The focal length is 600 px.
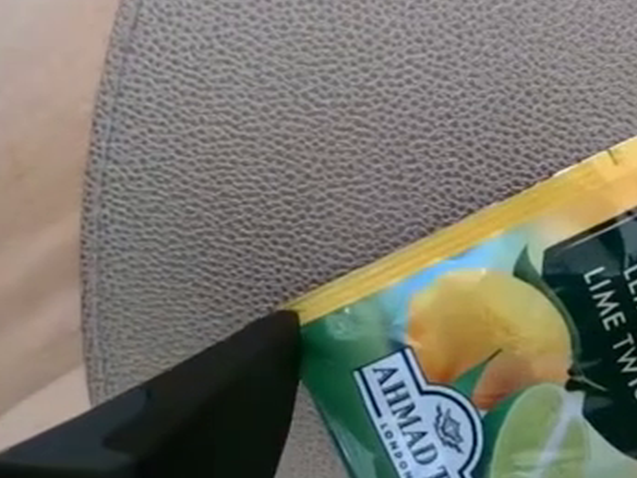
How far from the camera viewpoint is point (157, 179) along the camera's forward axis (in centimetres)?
11.6

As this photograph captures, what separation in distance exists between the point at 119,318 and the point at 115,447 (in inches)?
2.30

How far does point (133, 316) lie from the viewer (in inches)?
4.74

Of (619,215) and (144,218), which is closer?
(619,215)

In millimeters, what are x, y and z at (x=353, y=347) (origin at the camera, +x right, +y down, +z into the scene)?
(7, 20, 108)

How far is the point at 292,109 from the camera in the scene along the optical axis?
0.358ft

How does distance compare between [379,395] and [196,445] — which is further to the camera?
[379,395]

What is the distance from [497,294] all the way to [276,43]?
5.9 cm

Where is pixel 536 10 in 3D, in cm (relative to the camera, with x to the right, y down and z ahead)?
(3.7, -4.0, 9.8)

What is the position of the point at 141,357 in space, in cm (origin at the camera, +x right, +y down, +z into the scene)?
(-3.3, 2.2, 12.1)

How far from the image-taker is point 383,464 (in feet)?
0.359

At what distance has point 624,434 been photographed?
3.90 inches

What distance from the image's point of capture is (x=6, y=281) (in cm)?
12.6

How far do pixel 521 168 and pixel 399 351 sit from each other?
0.128ft

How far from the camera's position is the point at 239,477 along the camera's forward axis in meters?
0.082

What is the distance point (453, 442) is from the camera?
106 millimetres

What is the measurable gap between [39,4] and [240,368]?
0.079 metres

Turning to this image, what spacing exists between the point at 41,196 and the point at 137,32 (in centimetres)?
3.6

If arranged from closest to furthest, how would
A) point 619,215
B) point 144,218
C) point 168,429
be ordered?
point 168,429 → point 619,215 → point 144,218

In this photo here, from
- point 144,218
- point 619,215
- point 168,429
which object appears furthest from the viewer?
point 144,218

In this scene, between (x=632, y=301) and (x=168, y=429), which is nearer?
(x=168, y=429)

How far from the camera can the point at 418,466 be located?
4.25 inches
